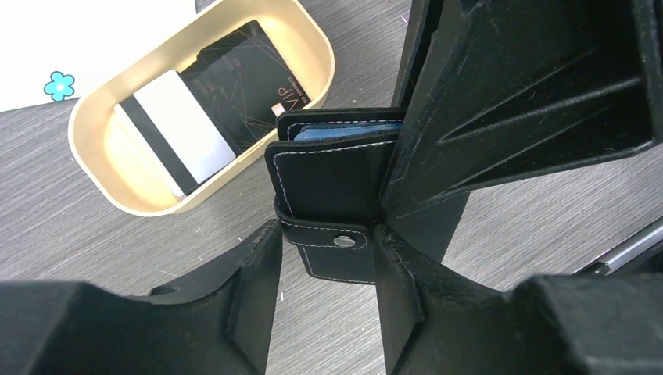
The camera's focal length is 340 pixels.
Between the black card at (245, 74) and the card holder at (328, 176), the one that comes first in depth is the card holder.
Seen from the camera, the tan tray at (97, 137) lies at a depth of 9.8 inches.
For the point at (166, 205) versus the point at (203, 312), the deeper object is the point at (166, 205).
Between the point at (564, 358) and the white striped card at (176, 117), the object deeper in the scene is the white striped card at (176, 117).
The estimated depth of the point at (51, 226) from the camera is 10.2 inches.
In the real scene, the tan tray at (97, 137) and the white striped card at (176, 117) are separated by 2.3 inches, point to point.
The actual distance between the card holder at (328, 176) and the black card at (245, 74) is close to 7.2 inches.
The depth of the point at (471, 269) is 11.3 inches.
